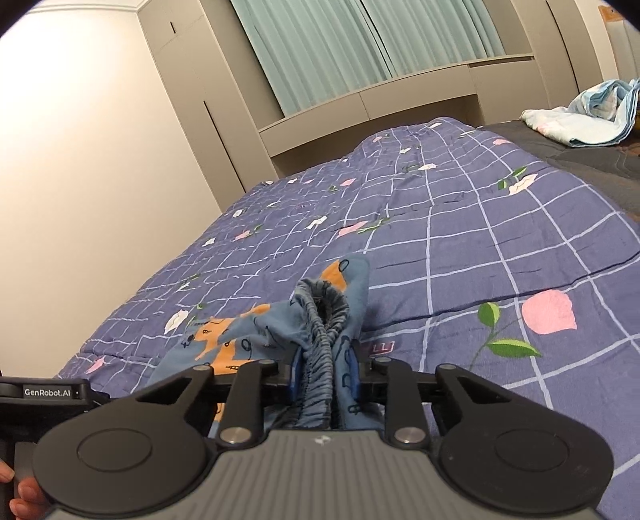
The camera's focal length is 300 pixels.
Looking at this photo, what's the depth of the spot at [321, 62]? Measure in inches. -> Somewhere near 70.1 inches.
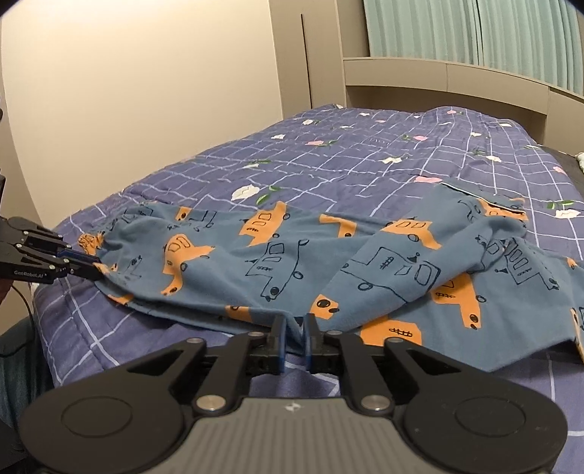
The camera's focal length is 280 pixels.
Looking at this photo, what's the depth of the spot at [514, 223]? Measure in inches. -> Somewhere near 9.3 inches.
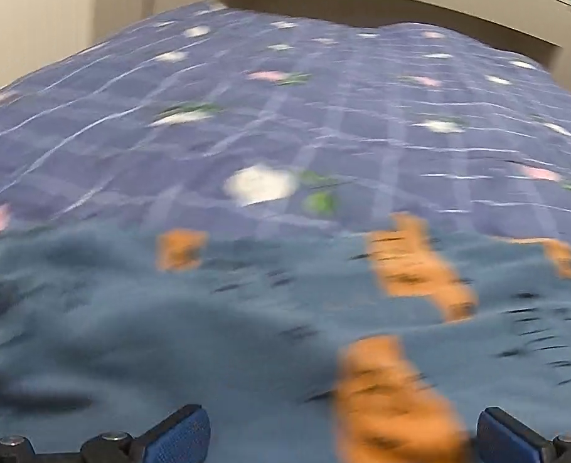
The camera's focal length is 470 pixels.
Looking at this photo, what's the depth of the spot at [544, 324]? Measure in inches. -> Somewhere near 8.6 inches.
